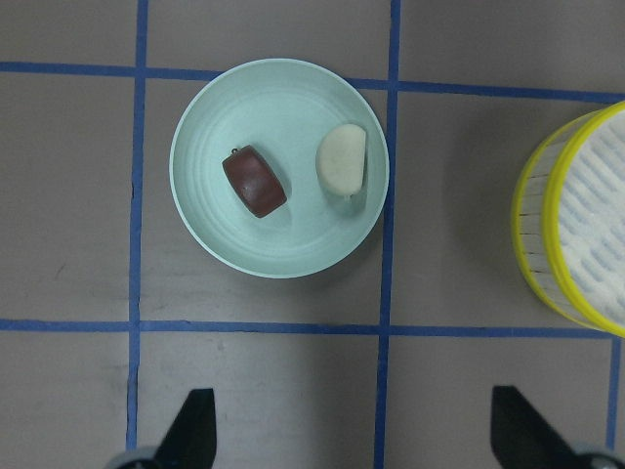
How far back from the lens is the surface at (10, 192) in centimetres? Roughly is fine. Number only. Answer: 42
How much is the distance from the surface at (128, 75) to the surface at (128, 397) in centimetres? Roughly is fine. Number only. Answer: 31
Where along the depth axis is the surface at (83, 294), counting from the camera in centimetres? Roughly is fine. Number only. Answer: 43
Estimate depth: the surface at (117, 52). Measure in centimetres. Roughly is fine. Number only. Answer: 43
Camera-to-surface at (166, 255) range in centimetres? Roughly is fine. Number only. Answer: 43
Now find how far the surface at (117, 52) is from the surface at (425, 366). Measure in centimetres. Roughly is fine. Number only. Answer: 43
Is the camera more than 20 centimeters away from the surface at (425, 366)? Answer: yes
